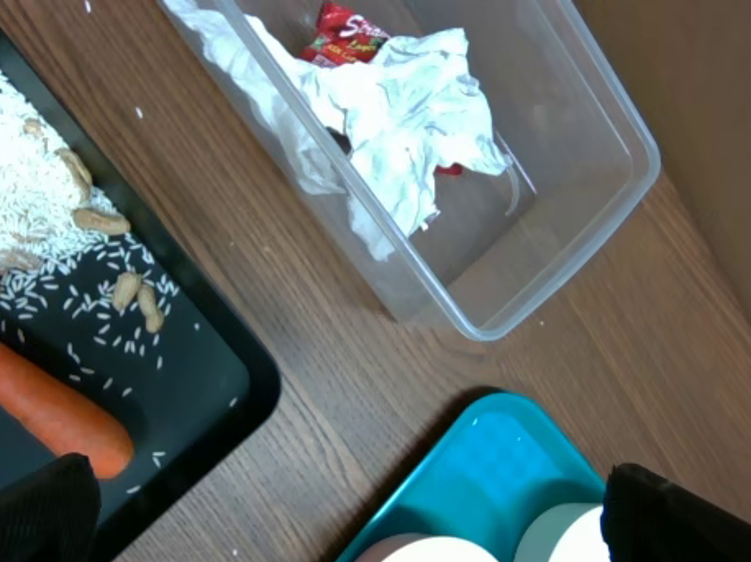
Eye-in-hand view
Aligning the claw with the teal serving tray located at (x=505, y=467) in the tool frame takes 11 cm to the right and 21 cm down.
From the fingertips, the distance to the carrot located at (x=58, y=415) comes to 22 cm.
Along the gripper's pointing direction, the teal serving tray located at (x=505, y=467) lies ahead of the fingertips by 22 cm.
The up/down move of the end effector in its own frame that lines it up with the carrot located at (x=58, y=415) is 10 cm down.
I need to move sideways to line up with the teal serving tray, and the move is 11 cm to the right.
